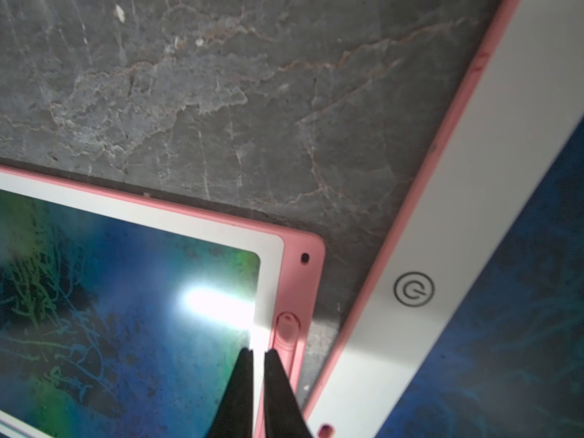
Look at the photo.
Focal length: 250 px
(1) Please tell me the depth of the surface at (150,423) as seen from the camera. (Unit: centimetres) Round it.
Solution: around 13 centimetres
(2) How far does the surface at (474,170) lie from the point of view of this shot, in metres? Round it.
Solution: around 0.08 metres
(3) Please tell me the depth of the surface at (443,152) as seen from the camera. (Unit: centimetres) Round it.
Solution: around 8 centimetres
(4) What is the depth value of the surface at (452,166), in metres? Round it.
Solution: around 0.08 metres
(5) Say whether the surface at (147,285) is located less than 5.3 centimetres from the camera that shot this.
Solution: no
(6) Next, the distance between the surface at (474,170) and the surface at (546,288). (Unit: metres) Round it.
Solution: around 0.04 metres
